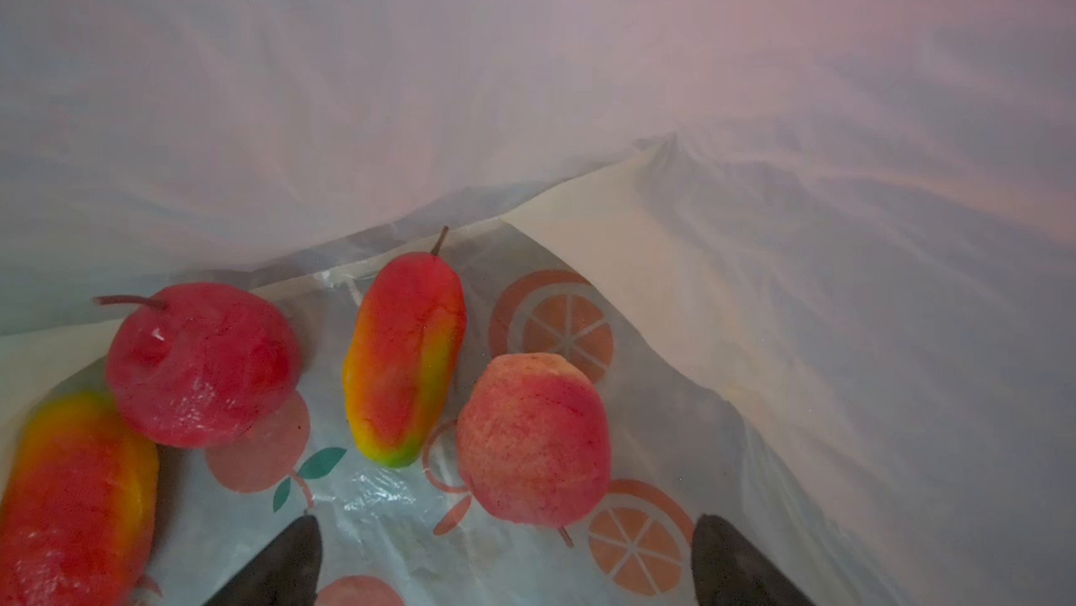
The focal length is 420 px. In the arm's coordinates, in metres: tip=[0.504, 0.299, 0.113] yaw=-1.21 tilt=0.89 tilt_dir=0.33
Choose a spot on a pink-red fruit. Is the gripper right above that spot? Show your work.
Pink-red fruit: pixel (534, 440)
Going straight down, the gripper lands at: (501, 519)
Offset right in the image ≈ 0.011 m
Offset up in the image ≈ 0.024 m
Image right, in the arm's axes = (cos(yaw), sin(yaw)) = (cos(-1.21), sin(-1.21)) = (0.353, -0.936)
Image up, in the arm's axes = (-sin(yaw), cos(yaw)) = (0.936, 0.353)
Move = offset right * image right + offset up * image up = 0.011 * (0.353, -0.936) + 0.024 * (0.936, 0.353) = (0.026, -0.002) m
Goal = tip + move = (0.504, 0.299) + (0.026, -0.002) = (0.530, 0.297) m
Distance to move = sqrt(0.026^2 + (-0.002)^2) = 0.026 m
Lined up (within 0.02 m)? 0.026 >= 0.02, so no
